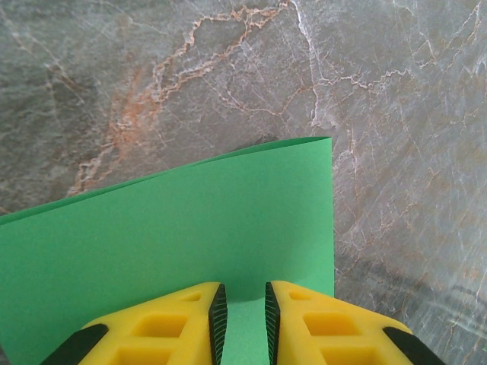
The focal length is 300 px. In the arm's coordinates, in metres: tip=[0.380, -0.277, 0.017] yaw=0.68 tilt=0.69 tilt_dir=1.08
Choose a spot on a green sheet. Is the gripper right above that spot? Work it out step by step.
Green sheet: pixel (240, 218)
Where the gripper would land: (239, 291)
Gap right in the picture ≈ 0.000 m
Gap up in the picture ≈ 0.024 m
Picture right, in the arm's axes = (cos(yaw), sin(yaw)) = (cos(0.68), sin(0.68)) = (0.778, 0.629)
Picture up, in the arm's axes = (-sin(yaw), cos(yaw)) = (-0.629, 0.778)
Move = gap right × picture right + gap up × picture up = 0.000 × (0.778, 0.629) + 0.024 × (-0.629, 0.778) = (-0.015, 0.019) m
Target = tip + move = (0.380, -0.277) + (-0.015, 0.019) = (0.365, -0.258) m
Distance to move = √((-0.015)² + 0.019²) = 0.024 m
Lined up (within 0.02 m)? 0.024 ≥ 0.02, so no
